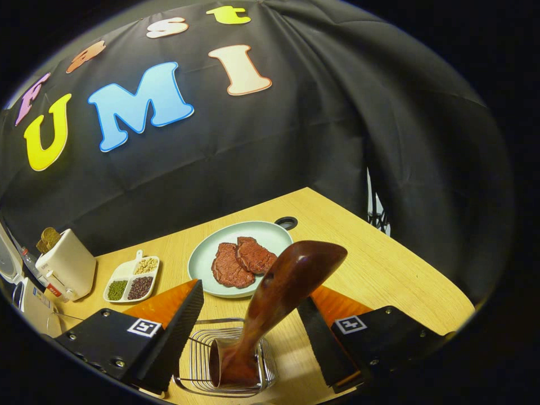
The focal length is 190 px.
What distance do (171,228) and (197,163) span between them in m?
0.266

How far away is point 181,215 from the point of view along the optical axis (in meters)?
0.555

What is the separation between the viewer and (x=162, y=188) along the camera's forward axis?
1.658ft

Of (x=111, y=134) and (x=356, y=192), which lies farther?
(x=356, y=192)

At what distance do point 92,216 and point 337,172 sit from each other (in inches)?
35.90

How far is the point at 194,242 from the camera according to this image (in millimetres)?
402

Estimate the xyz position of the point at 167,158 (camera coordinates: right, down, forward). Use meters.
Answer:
(-0.311, -0.158, 0.484)

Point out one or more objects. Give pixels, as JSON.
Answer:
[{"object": "spoon", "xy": [278, 292]}]

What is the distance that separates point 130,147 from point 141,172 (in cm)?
10.2

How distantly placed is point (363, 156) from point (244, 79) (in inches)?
20.61

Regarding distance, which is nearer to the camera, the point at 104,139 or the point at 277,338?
the point at 277,338

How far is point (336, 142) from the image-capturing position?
60.0cm

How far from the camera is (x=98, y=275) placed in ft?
0.976

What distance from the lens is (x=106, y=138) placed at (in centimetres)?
37.0

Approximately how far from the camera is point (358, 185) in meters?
0.651

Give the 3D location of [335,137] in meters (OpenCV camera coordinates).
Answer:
(0.243, -0.264, 0.595)

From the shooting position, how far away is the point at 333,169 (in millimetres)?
634
